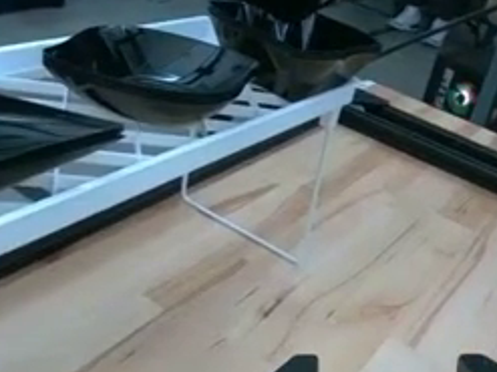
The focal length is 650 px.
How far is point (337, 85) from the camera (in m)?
0.430
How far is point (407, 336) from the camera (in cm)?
48.3
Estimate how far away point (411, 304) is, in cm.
51.7
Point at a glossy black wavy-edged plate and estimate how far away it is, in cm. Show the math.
Position in the image: (159, 77)
Opposite edges: (47, 50), (236, 97)
Size in the image = √((236 − 47)² + (97 − 50)²) = 195 px
Physical size ≈ 9.4 cm
Depth = focal length × physical size / size in the image = 650 × 9.4 / 195 = 31.3 cm
